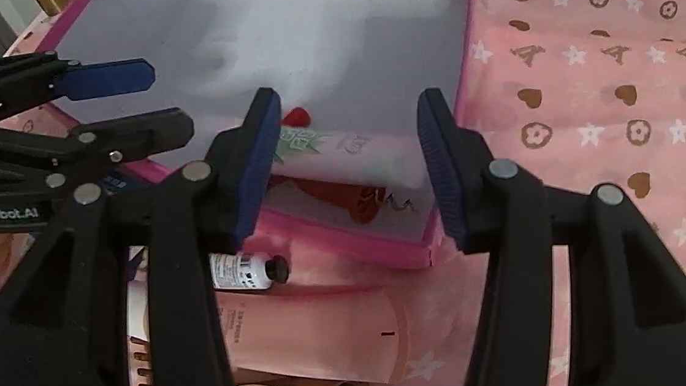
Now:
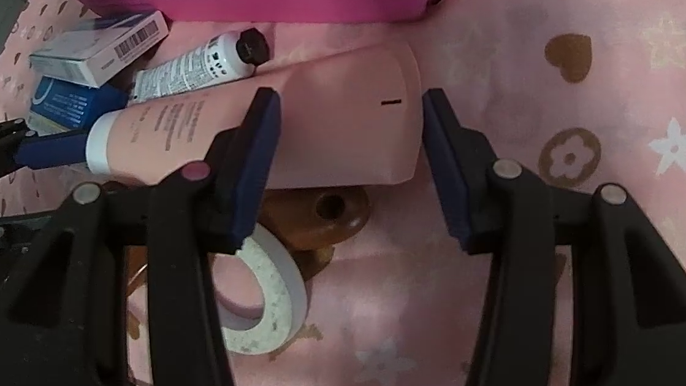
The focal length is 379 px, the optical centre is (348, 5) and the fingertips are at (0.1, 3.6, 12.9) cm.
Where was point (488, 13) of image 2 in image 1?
[462, 275]
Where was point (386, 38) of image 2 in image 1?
[385, 281]
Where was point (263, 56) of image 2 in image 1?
[285, 275]
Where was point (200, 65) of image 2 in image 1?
[232, 276]
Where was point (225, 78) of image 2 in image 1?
[255, 288]
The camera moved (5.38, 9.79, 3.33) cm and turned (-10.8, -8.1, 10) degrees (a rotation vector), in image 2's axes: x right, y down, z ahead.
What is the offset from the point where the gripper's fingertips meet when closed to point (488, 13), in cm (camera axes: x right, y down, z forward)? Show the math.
Match in image 1: (462, 275)
Lens distortion: too large to triangulate
Depth by eye ≈ 14.0 cm
Right of the camera ≈ 5.4 cm
Down from the camera ≈ 0.3 cm
Offset = (right, down, depth) - fingertips = (5.4, 0.3, 14.0) - (0.1, 3.6, 12.9) = (5.3, -3.3, 1.1) cm
Between the fingers? no
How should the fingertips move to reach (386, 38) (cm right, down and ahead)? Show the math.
Match in image 1: (385, 281)
Lens distortion: too large to triangulate
Depth by eye ≈ 15.7 cm
Right of the camera = (x - centre x) · depth / focal length = (386 - 348) · 15.7 / 379 = 1.6 cm
Down from the camera = (y - centre y) · depth / focal length = (38 - 5) · 15.7 / 379 = 1.4 cm
Offset = (right, down, depth) - fingertips = (1.6, 1.4, 15.7) - (0.1, 3.6, 12.9) = (1.5, -2.2, 2.8) cm
Between the fingers? no
